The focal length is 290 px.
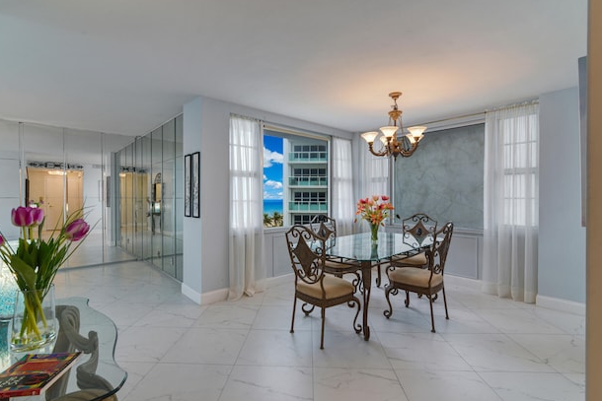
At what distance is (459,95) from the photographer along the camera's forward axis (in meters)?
3.50

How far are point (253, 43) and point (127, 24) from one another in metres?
0.89

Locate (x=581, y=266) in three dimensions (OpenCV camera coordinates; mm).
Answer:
(3206, 755, 3258)

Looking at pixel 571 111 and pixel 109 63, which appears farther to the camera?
pixel 571 111

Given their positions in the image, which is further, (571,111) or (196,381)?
(571,111)

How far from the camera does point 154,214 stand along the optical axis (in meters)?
5.33

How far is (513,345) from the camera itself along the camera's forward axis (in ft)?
8.52

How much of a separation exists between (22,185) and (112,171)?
1986mm

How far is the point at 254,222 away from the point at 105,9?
275 cm

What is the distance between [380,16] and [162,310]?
12.0ft

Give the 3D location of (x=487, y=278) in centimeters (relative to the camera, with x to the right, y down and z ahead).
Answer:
(260, 109, 400)

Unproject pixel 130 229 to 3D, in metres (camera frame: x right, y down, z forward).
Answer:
(-3.77, 0.63, 6.36)

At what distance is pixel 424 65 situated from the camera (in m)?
2.69

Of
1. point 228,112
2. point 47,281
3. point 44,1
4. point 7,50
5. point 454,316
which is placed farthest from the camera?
point 228,112

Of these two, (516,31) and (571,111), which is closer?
(516,31)

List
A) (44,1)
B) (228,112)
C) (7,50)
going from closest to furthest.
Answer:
(44,1) < (7,50) < (228,112)

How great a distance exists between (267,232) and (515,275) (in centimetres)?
343

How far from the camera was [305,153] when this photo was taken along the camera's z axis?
6.26 meters

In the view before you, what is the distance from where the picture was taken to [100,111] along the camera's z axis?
167 inches

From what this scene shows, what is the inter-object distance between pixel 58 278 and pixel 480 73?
6574 millimetres

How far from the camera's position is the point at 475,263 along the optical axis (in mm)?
4255

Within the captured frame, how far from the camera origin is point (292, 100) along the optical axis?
3706 millimetres

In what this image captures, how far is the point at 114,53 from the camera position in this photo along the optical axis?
249cm
